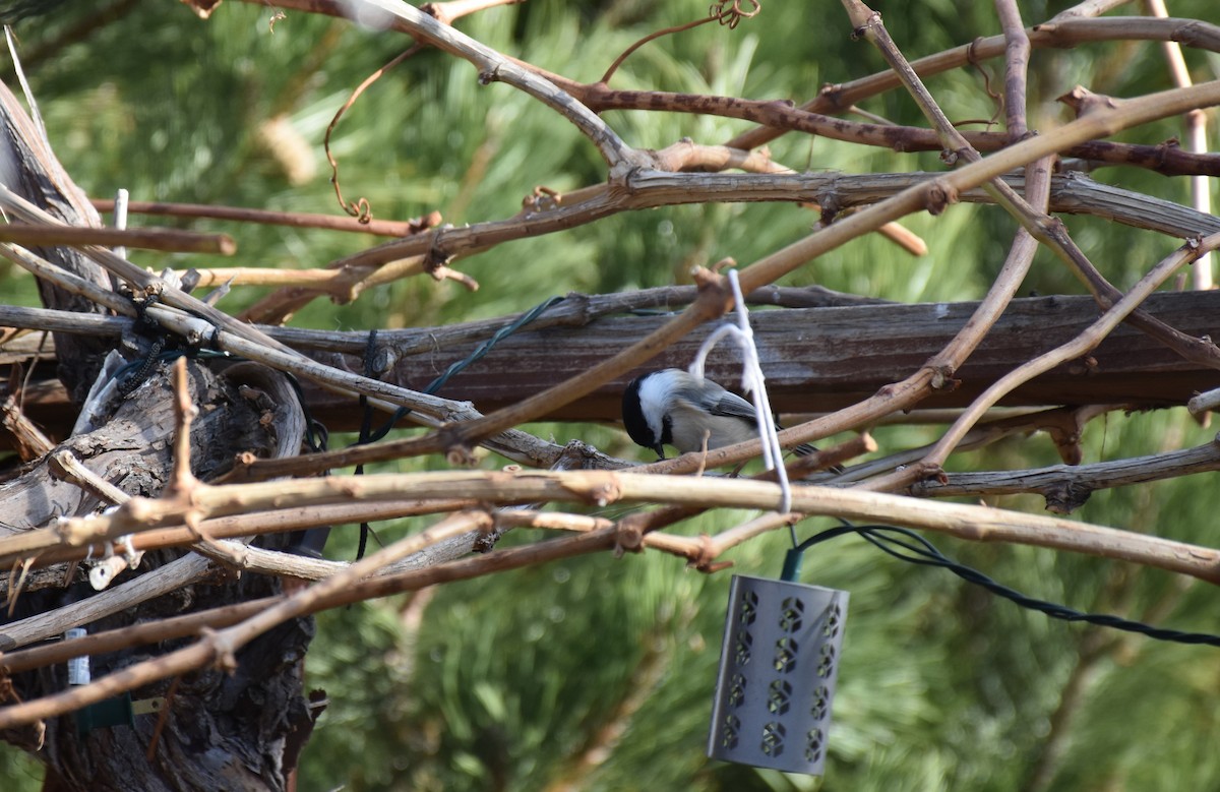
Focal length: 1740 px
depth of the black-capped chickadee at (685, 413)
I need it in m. 1.166 m
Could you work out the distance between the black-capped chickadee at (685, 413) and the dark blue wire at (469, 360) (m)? 0.288 m
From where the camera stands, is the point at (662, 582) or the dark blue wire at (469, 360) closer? the dark blue wire at (469, 360)
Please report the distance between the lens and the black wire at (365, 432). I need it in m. 0.902 m
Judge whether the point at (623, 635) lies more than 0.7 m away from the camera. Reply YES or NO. YES
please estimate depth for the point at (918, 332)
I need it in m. 0.863 m
